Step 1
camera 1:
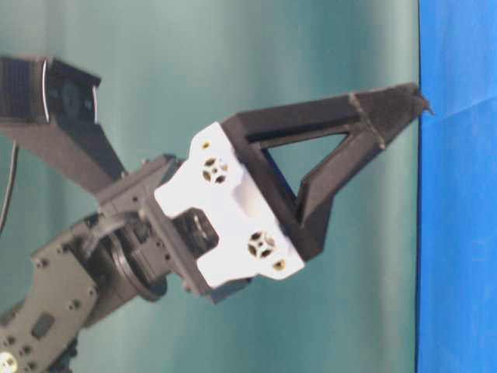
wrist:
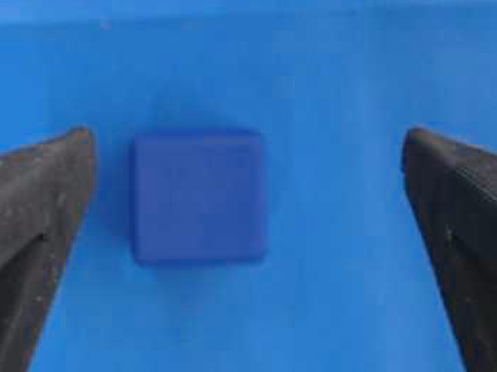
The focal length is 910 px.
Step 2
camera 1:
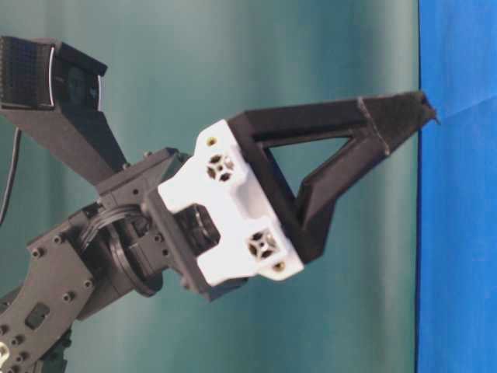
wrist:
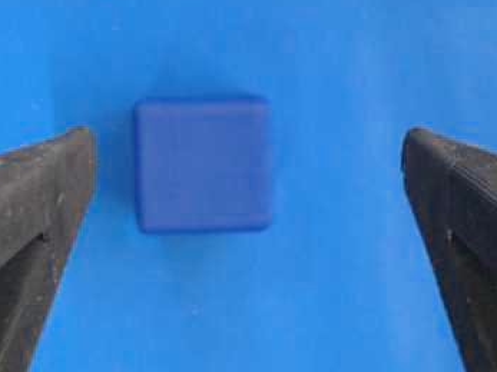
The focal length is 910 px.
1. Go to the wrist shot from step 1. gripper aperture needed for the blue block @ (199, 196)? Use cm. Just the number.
4.0
